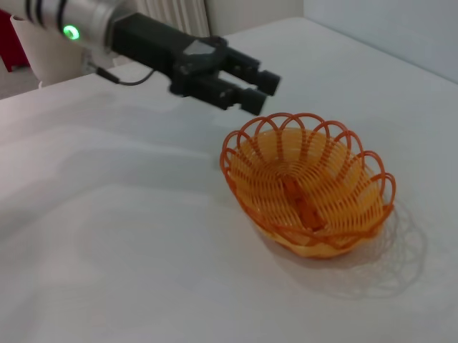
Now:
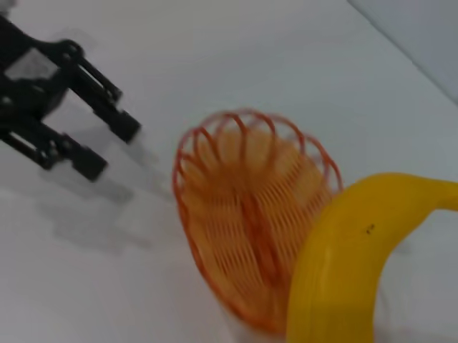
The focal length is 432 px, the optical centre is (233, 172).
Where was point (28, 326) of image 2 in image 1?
[123, 281]
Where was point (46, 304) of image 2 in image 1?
[135, 267]
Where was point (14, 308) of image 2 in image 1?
[112, 271]
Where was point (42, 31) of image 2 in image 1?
[123, 109]
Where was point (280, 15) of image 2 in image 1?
[306, 64]
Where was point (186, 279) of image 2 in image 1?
[243, 239]
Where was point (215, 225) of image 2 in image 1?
[262, 199]
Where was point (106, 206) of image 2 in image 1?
[176, 203]
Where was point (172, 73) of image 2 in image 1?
[222, 115]
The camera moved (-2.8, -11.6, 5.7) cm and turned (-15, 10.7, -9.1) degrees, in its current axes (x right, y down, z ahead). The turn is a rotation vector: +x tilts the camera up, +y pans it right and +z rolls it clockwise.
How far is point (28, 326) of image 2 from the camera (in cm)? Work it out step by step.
In image 1: (123, 281)
Lens distortion: small
Without the rotation = (123, 281) rotated by (15, -10.7, 9.1) degrees = (28, 143)
Parallax in y = 143 - 326 = -183 px
Pixels from centre = 143 - 172 = -29 px
Depth = (focal length · move down - pixels from centre · move ahead) / parallax = (432 · (-11.6) - (-29) · 5.7) / (-183) = (-5011.2 - (-165.3)) / (-183) = -4845.9 / (-183) = 26.5 cm
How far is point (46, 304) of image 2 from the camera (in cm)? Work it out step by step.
In image 1: (135, 267)
Lens distortion: small
Without the rotation = (135, 267) rotated by (15, -10.7, 9.1) degrees = (42, 131)
Parallax in y = 131 - 304 = -173 px
Pixels from centre = 131 - 172 = -41 px
Depth = (focal length · move down - pixels from centre · move ahead) / parallax = (432 · (-11.6) - (-41) · 5.7) / (-173) = (-5011.2 - (-233.7)) / (-173) = -4777.5 / (-173) = 27.6 cm
